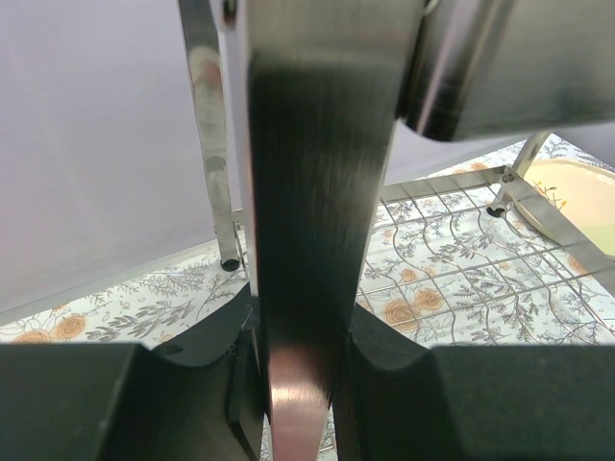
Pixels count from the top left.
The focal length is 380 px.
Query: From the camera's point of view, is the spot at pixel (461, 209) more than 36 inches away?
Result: nope
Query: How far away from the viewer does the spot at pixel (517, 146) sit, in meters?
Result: 0.658 meters
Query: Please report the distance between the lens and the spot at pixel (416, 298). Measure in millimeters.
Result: 432 millimeters
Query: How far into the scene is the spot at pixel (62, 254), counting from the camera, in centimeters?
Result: 40.5 centimeters
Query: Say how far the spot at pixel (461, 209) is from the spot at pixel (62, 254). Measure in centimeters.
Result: 51.0 centimeters
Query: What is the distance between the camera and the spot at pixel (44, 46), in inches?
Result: 11.4 inches
